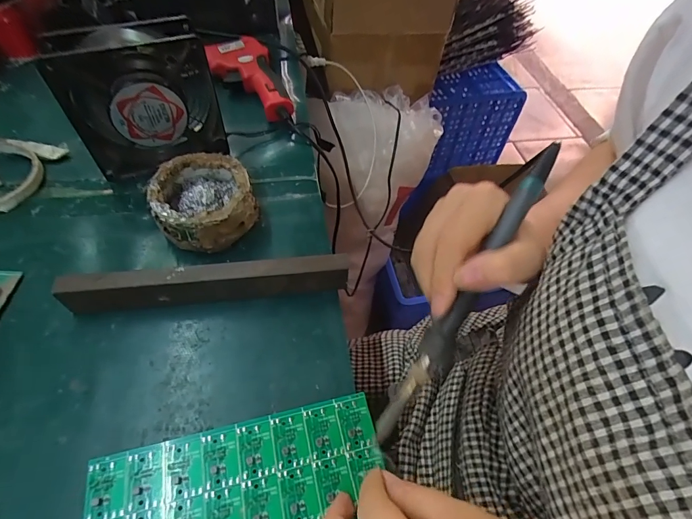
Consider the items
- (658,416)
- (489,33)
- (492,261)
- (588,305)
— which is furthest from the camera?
(489,33)

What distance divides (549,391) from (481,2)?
118.4 cm

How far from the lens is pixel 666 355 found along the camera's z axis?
0.443 ft

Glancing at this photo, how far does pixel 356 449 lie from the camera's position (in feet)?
0.774

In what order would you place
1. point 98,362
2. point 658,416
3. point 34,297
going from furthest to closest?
point 34,297, point 98,362, point 658,416

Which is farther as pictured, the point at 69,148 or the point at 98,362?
the point at 69,148

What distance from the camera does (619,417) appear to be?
0.144 m

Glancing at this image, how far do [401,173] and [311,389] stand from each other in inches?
22.17

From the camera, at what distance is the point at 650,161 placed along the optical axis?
16.9cm

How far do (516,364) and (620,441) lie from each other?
0.212 ft

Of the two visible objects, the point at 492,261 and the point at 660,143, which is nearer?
the point at 660,143

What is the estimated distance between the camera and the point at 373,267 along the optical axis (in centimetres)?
88.6

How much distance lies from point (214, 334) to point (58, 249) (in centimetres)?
15.6

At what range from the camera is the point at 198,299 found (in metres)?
0.295

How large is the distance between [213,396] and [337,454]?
0.305 ft

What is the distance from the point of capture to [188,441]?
0.760ft

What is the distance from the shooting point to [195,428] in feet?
0.807

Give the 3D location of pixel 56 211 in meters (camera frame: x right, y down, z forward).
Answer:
(-0.260, -0.043, 0.340)

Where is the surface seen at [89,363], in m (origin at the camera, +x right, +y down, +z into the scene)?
(-0.179, 0.073, 0.264)

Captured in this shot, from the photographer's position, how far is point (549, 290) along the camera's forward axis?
0.193 metres

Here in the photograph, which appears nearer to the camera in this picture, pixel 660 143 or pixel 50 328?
pixel 660 143

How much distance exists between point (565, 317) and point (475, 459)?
15.1 centimetres

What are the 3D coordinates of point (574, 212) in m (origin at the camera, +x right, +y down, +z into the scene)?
(0.121, -0.025, 0.201)
